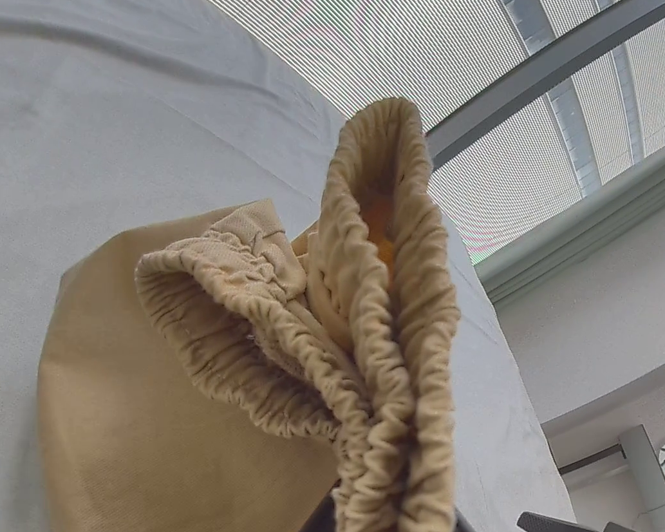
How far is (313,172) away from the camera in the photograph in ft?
1.96

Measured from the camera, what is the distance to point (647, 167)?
4.007 ft

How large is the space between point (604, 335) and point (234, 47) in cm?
203.0

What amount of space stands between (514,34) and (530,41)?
8.2 centimetres

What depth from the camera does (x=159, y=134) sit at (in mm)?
348

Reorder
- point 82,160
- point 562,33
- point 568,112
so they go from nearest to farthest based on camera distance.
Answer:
point 82,160, point 562,33, point 568,112

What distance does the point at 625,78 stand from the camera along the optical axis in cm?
101.5

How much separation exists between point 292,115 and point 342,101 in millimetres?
565

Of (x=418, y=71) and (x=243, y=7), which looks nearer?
(x=243, y=7)

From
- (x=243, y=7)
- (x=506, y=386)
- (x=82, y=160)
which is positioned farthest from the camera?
(x=243, y=7)

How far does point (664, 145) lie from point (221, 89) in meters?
2.10

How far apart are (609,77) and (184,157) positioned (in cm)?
161.5

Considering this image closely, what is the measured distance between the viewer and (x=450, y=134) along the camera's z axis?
125.5cm

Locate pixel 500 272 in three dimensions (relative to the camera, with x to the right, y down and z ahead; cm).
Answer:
(90.7, 2.3, 167.2)

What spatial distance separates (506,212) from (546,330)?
0.74 metres

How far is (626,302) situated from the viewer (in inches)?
55.02

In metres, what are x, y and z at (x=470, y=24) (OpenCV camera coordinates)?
(0.452, -0.870, 0.986)

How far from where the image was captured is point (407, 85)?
1.15 metres

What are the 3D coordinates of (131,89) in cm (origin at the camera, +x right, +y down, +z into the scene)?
(-24.0, -21.1, 35.0)

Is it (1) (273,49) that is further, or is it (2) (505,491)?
(1) (273,49)

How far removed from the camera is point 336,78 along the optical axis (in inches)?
43.28

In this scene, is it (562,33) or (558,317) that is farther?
(558,317)

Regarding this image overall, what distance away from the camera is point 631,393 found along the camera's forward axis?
130.0 centimetres
